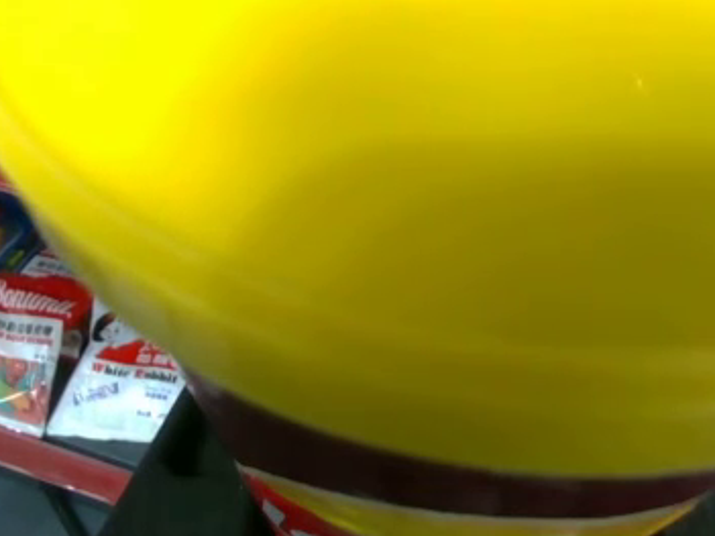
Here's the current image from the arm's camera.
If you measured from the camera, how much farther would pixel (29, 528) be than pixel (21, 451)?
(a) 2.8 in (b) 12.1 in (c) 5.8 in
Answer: (b)
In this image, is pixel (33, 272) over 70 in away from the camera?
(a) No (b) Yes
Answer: (a)
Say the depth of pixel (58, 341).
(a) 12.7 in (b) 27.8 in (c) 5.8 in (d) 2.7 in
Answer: (b)
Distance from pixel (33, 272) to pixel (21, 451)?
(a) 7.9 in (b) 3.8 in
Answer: (a)
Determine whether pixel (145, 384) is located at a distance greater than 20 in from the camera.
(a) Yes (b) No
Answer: (a)
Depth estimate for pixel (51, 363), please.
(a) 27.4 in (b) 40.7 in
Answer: (a)
